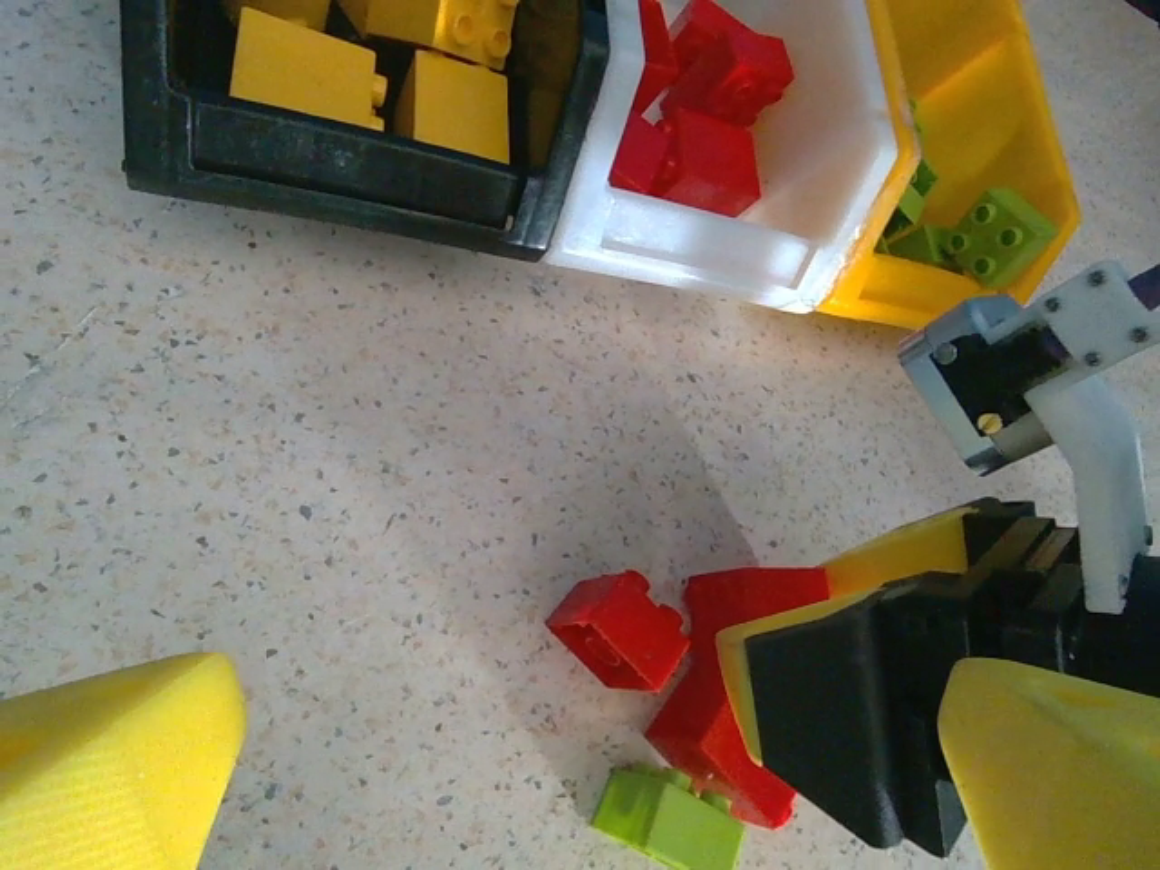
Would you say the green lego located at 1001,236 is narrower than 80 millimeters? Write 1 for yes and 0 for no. 1
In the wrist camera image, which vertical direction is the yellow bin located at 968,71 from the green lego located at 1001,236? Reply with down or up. Up
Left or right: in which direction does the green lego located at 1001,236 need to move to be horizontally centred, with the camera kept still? Left
